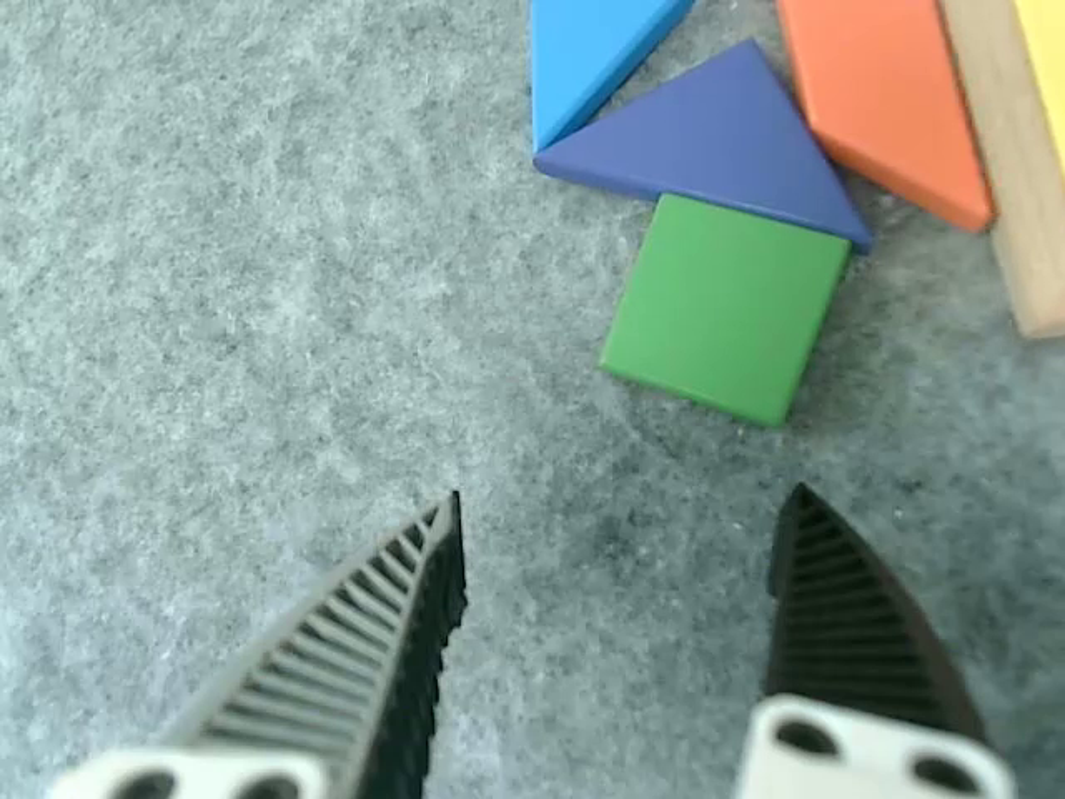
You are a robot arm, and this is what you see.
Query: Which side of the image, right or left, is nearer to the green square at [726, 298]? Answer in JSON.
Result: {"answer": "right"}
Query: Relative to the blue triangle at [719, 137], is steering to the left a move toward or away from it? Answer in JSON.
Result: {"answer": "away from"}
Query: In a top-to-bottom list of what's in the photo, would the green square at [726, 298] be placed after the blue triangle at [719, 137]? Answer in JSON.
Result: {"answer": "yes"}
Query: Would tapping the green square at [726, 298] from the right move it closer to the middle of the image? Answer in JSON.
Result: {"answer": "yes"}
